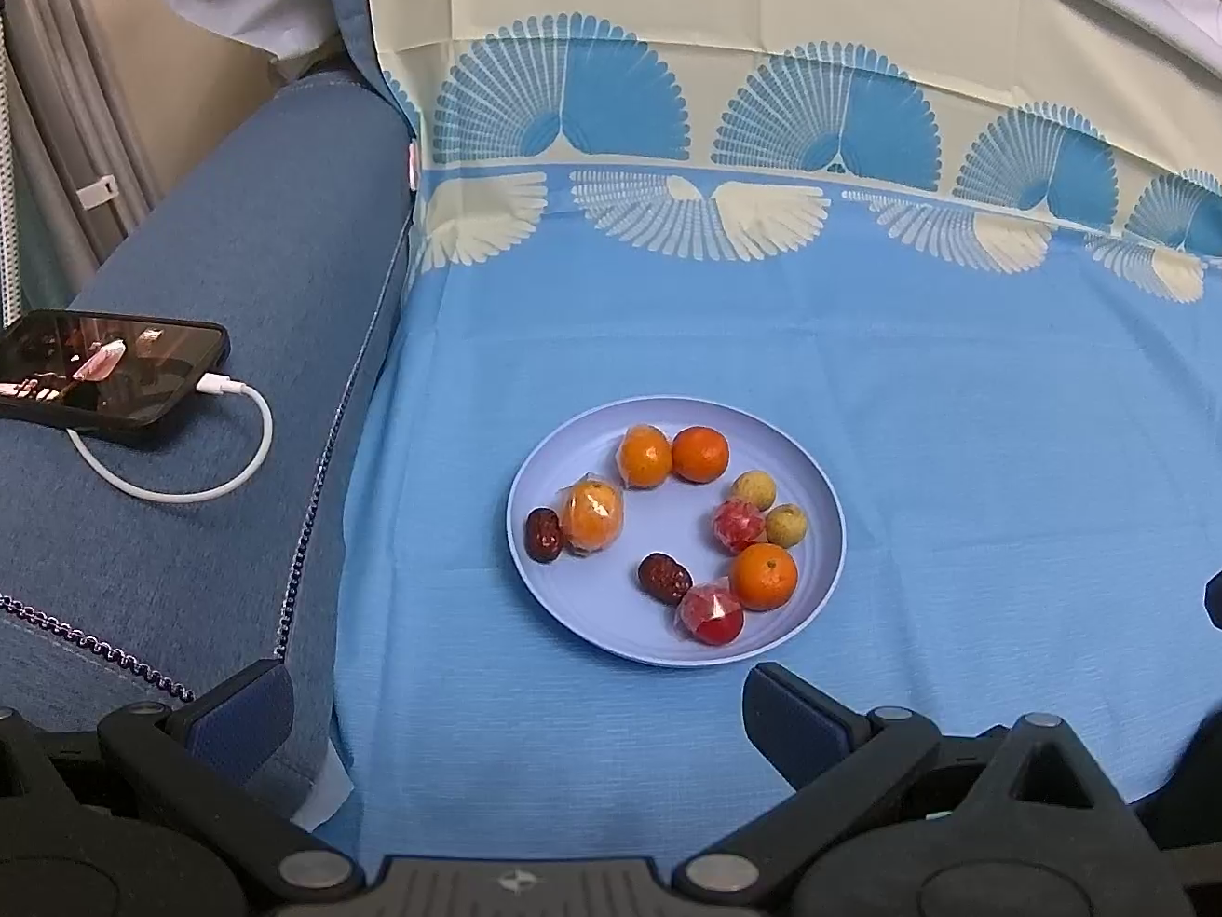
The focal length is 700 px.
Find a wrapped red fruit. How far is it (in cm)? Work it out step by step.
Pixel: (712, 612)
Endpoints: (686, 630), (738, 599)
Size in the image = sqrt((738 - 686)^2 + (630 - 599)^2) = 61 px
Actual size ≈ 3.1 cm
Distance from the camera = focal length * actual size / size in the image = 700 * 3.1 / 61 = 35.6 cm
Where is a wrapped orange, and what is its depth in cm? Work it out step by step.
Pixel: (593, 513)
Endpoints: (592, 479), (592, 552)
Size in the image = 552 - 479 = 73 px
Actual size ≈ 4.1 cm
Distance from the camera = focal length * actual size / size in the image = 700 * 4.1 / 73 = 39.3 cm
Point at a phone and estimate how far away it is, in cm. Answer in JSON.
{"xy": [94, 362], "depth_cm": 29.7}
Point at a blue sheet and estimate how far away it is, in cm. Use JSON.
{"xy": [961, 398], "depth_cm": 46.6}
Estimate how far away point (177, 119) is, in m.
0.83
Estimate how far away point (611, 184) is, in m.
0.67
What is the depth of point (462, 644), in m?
0.37
